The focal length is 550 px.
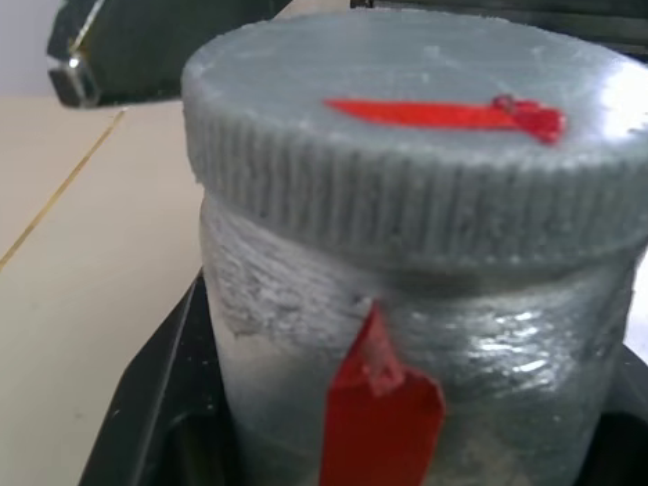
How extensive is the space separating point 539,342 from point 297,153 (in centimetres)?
3.1

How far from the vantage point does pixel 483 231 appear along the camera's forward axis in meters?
0.05

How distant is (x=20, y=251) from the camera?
0.35 m

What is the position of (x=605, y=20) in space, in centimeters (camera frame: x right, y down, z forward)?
(5.3, -4.2, 10.2)

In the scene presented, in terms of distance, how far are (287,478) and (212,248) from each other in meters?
0.03

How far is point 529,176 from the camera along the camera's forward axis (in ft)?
0.16

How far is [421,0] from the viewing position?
109 millimetres

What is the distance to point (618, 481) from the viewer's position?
63 millimetres

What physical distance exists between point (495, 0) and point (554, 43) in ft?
0.15

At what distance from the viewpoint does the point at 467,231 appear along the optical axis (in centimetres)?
5.1

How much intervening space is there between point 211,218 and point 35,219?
0.39 m

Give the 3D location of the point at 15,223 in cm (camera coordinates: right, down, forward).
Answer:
(-22.0, -1.4, 38.3)

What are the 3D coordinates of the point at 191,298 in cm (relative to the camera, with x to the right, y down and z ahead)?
(-1.8, 0.7, 7.4)

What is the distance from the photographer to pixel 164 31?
6.4 cm

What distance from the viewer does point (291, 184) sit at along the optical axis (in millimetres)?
53

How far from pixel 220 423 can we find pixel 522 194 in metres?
0.04

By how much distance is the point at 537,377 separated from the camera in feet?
0.18
